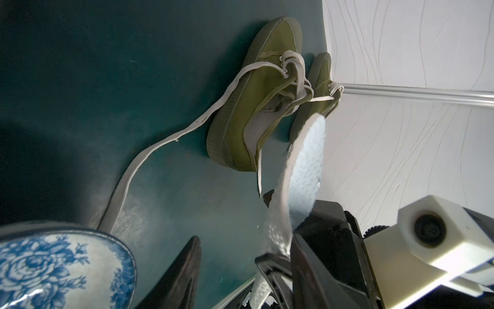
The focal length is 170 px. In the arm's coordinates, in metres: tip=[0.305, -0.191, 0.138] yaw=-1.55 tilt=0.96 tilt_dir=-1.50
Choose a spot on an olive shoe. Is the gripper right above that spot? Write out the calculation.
Olive shoe: at (248, 106)
Going straight down, the gripper lands at: (135, 174)
Error right in the picture ≈ 0.122 m
Error up in the picture ≈ 0.043 m
Picture right, in the arm's axes = (cos(yaw), sin(yaw)) = (cos(-1.55), sin(-1.55)) = (0.021, -1.000)
Picture up, in the arm's axes = (-sin(yaw), cos(yaw)) = (1.000, 0.021)
Move = error right × picture right + error up × picture up = 0.122 × (0.021, -1.000) + 0.043 × (1.000, 0.021) = (0.046, -0.121) m
Goal = tip + move = (0.305, -0.191) + (0.046, -0.121) = (0.351, -0.312) m
Distance to move = √(0.046² + (-0.121)²) = 0.129 m
Lined up (within 0.02 m)? 0.129 ≥ 0.02, so no
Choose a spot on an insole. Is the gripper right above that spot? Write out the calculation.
Insole: at (307, 160)
Going straight down, the gripper lands at: (135, 174)
Error right in the picture ≈ 0.047 m
Error up in the picture ≈ 0.035 m
Picture right, in the arm's axes = (cos(yaw), sin(yaw)) = (cos(-1.55), sin(-1.55)) = (0.021, -1.000)
Picture up, in the arm's axes = (-sin(yaw), cos(yaw)) = (1.000, 0.021)
Move = error right × picture right + error up × picture up = 0.047 × (0.021, -1.000) + 0.035 × (1.000, 0.021) = (0.036, -0.046) m
Goal = tip + move = (0.305, -0.191) + (0.036, -0.046) = (0.341, -0.237) m
Distance to move = √(0.036² + (-0.046)²) = 0.058 m
Lined up (within 0.02 m)? 0.058 ≥ 0.02, so no
